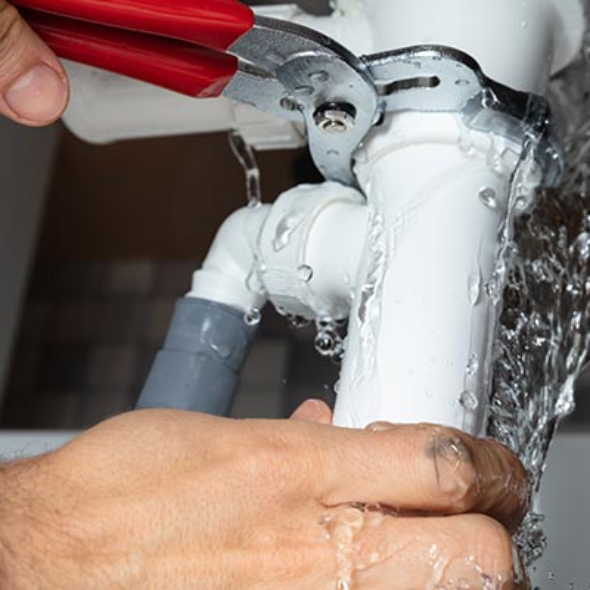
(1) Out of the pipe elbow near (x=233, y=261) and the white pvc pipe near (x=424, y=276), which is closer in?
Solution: the white pvc pipe
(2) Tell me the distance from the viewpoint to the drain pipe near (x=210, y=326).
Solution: ~67.1 cm
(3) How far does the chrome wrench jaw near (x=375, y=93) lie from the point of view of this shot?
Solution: ~59.7 cm
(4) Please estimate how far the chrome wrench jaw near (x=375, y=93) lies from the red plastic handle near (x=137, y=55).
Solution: ~7.3 cm
